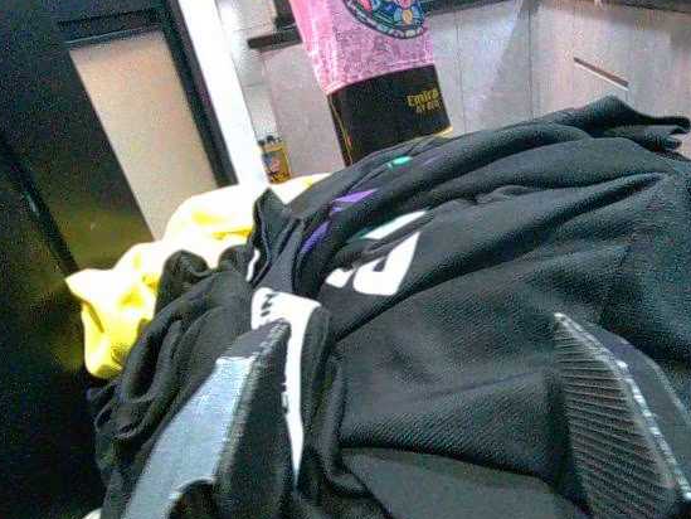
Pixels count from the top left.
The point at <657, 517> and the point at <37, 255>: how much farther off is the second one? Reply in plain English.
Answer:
Compared with the point at <657, 517>, the point at <37, 255> is farther from the lens by 236 millimetres.
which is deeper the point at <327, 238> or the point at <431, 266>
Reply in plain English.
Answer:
Ranking the point at <327, 238> and the point at <431, 266> by depth, the farther comes out as the point at <327, 238>.
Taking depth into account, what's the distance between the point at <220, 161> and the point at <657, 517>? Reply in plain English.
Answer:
Going straight from the point at <220, 161> to the point at <657, 517> covers 1084 millimetres.
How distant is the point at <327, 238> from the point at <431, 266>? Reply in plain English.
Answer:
The Euclidean distance from the point at <431, 266> to the point at <327, 238> measures 68 millimetres.
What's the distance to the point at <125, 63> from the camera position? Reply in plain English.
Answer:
From the viewpoint of this photo, the point at <125, 63> is 878 millimetres away.
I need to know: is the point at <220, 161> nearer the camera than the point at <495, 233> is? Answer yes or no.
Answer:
no
